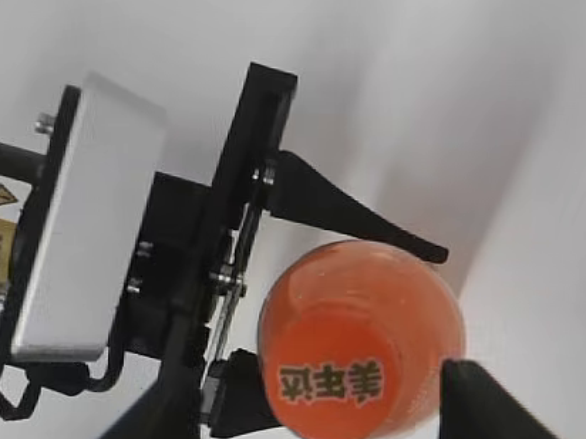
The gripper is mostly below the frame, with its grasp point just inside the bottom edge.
> How far must the arm move sideways so the gripper is aligned with the bottle?
0.9 cm to the right, more or less.
> How far does the camera sit from the bottle?
14.8 cm or so.
